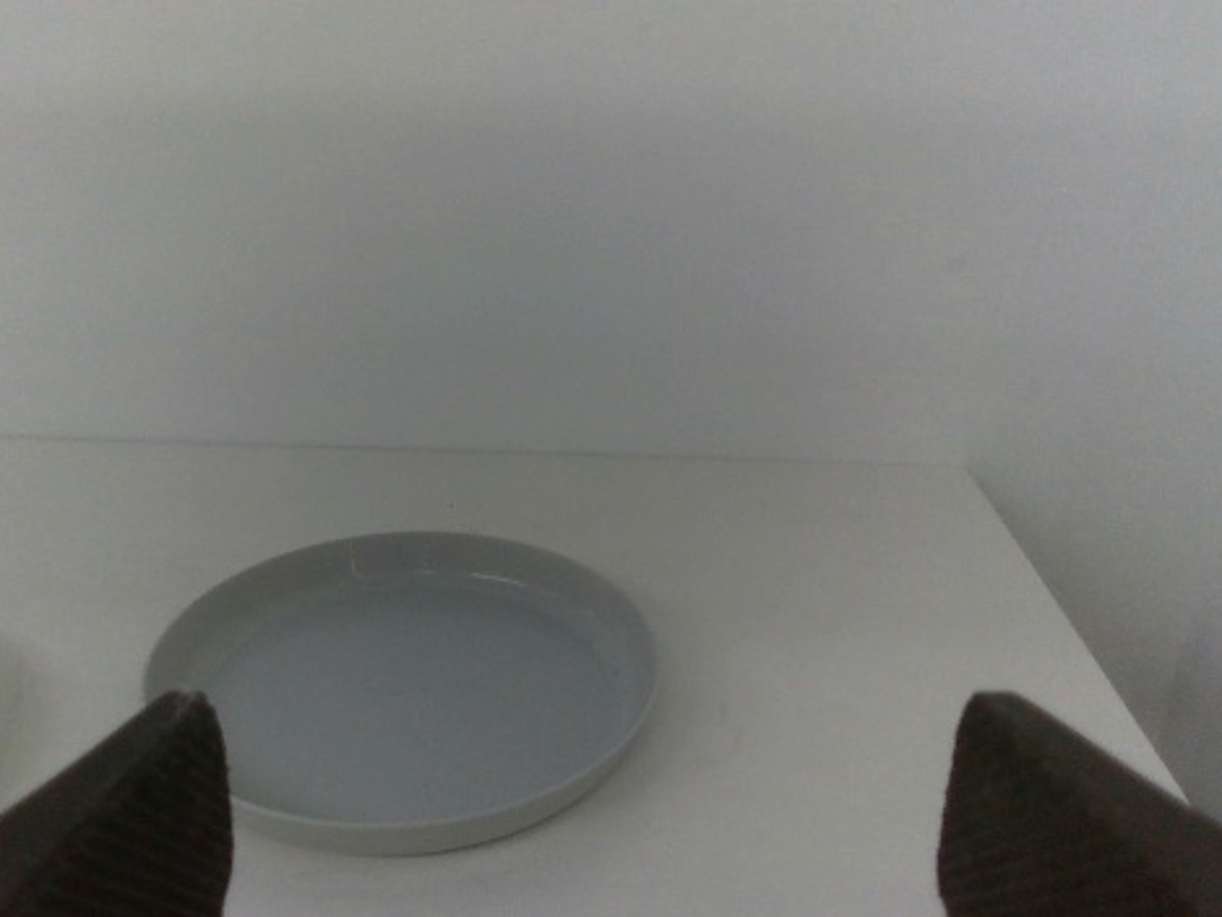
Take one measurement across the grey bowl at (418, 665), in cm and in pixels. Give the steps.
Real size ~ 18.3 cm
Edges: (147, 692), (650, 692)
Size in the image = 650 - 147 = 503 px
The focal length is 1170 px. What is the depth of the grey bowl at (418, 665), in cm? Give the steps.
Depth = focal length * real size / size in the image = 1170 * 18.3 / 503 = 42.6 cm
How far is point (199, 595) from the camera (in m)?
0.51
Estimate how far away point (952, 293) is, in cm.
60.9
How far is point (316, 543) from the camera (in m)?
0.56
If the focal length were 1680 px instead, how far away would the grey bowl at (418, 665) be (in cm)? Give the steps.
Depth = focal length * real size / size in the image = 1680 * 18.3 / 503 = 61.1 cm
